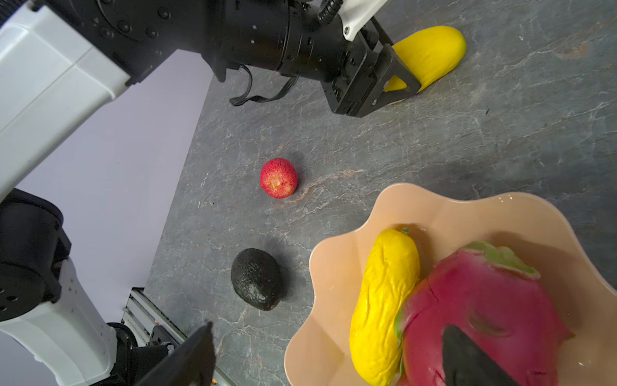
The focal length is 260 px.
What distance is there between the surface at (x=373, y=314) and the dragon fruit seen at (x=486, y=290) (m)? Answer: about 0.092 metres
Can you see the peach-pink fruit bowl? Answer: yes
Given 1.2 metres, is the surface at (x=172, y=332) nearer the camera than that? Answer: yes
Tell me the distance from the camera to the surface at (x=321, y=173). In m, please. Answer: about 0.377 metres
